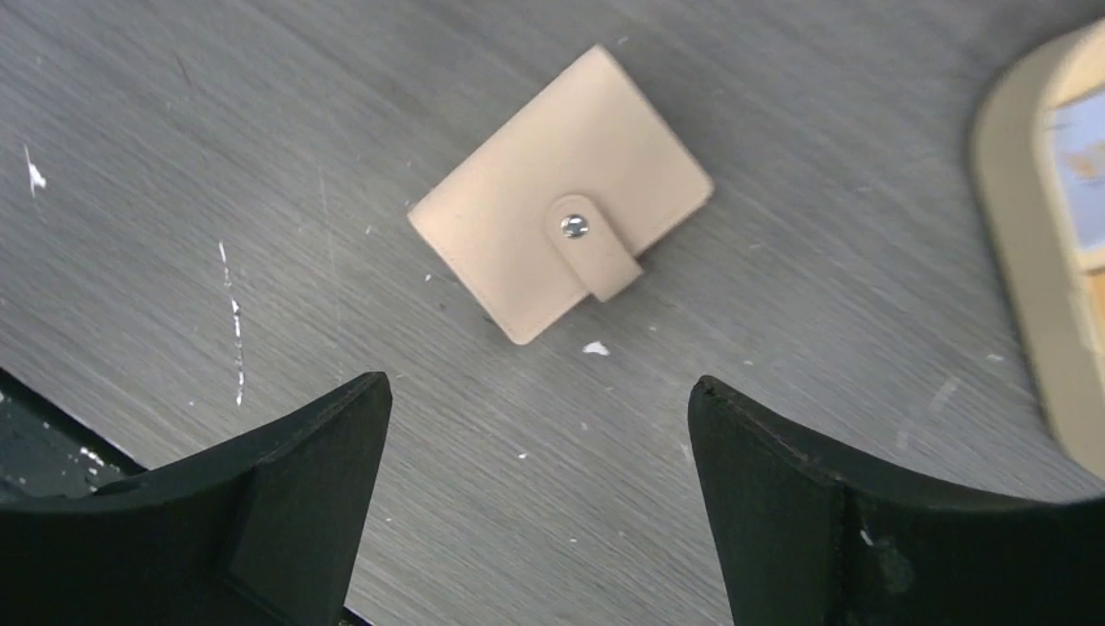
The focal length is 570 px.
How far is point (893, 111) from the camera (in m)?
0.225
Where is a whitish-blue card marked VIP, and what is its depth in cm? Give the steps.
Pixel: (1079, 163)
Endpoints: (1078, 101), (1078, 247)
Apparent size = 247 - 101 = 146 px
Actual size ≈ 5.5 cm
Distance from the camera = focal length * actual size / apparent size = 570 * 5.5 / 146 = 21.5 cm
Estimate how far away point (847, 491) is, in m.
0.073
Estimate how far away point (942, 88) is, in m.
0.222
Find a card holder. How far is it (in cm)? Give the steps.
Pixel: (542, 218)
Endpoints: (468, 289), (662, 120)
Apparent size = sqrt((662 - 468)^2 + (289 - 120)^2) = 257 px
Actual size ≈ 10.4 cm
Distance from the camera = focal length * actual size / apparent size = 570 * 10.4 / 257 = 23.1 cm
